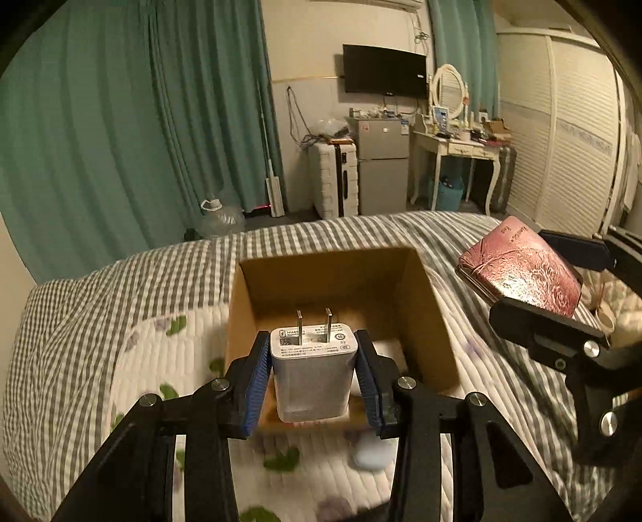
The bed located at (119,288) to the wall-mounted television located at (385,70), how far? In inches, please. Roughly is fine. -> Approximately 86 in.
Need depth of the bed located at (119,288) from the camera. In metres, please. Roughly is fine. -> I'd estimate 0.40 m.
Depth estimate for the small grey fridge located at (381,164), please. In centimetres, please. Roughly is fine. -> About 162 cm.
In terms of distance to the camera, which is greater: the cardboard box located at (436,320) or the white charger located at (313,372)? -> The cardboard box, I'd say.
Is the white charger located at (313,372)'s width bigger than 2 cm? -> yes
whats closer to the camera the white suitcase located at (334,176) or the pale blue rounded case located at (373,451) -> the pale blue rounded case
